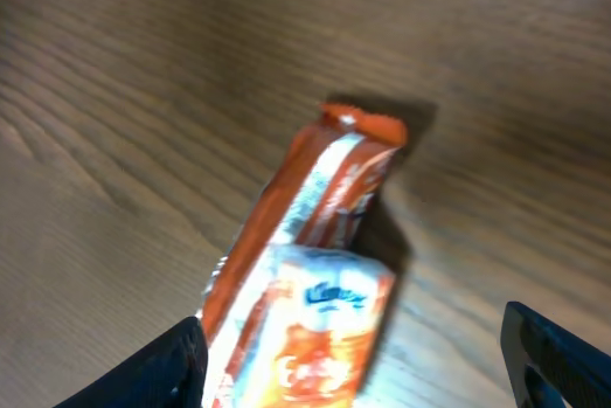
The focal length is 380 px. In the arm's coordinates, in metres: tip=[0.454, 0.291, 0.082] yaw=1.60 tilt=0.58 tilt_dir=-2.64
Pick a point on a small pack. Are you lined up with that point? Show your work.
Small pack: pixel (325, 337)
Going straight down, the gripper lands at: (387, 303)
Error right in the picture ≈ -0.021 m
Error up in the picture ≈ -0.011 m
Picture right, in the arm's axes = (cos(yaw), sin(yaw)) = (cos(1.60), sin(1.60)) = (-0.029, 1.000)
Picture up, in the arm's axes = (-sin(yaw), cos(yaw)) = (-1.000, -0.029)
Move = error right · picture right + error up · picture up = -0.021 · (-0.029, 1.000) + (-0.011) · (-1.000, -0.029) = (0.012, -0.021) m
Target = tip + move = (0.454, 0.291) + (0.012, -0.021) = (0.466, 0.270) m
Distance to move = √(0.012² + (-0.021)²) = 0.024 m
Lined up (within 0.02 m)? 0.024 ≥ 0.02, so no
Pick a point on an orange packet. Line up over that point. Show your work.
Orange packet: pixel (325, 195)
Going straight down, the gripper lands at: (387, 303)
Error right in the picture ≈ -0.027 m
Error up in the picture ≈ 0.045 m
Picture right, in the arm's axes = (cos(yaw), sin(yaw)) = (cos(1.60), sin(1.60)) = (-0.029, 1.000)
Picture up, in the arm's axes = (-sin(yaw), cos(yaw)) = (-1.000, -0.029)
Move = error right · picture right + error up · picture up = -0.027 · (-0.029, 1.000) + 0.045 · (-1.000, -0.029) = (-0.044, -0.028) m
Target = tip + move = (0.454, 0.291) + (-0.044, -0.028) = (0.410, 0.263) m
Distance to move = √((-0.044)² + (-0.028)²) = 0.052 m
Lined up before the move (within 0.02 m)? 0.052 ≥ 0.02, so no
